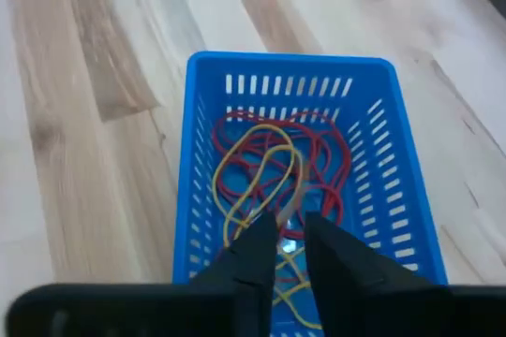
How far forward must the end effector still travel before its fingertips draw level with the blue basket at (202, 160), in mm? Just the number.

56

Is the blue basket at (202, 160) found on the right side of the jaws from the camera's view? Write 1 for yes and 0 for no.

0

